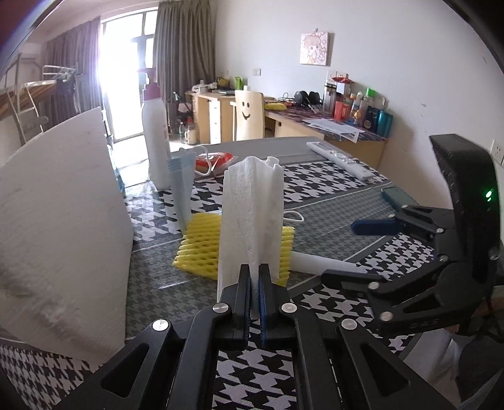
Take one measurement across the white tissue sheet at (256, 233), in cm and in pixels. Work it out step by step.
Real span ≈ 4.1 cm
Opposite edges: (220, 231), (281, 235)
Span in the image = √((281 - 220)² + (235 - 231)²) = 61 px
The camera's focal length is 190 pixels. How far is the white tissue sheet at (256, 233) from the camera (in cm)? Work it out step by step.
Depth = focal length × real span / span in the image = 190 × 4.1 / 61 = 12.8 cm
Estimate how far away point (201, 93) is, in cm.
213.1
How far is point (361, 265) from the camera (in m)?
0.20
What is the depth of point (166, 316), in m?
0.14
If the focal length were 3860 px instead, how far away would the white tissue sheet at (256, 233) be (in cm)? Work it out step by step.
Depth = focal length × real span / span in the image = 3860 × 4.1 / 61 = 259.4 cm
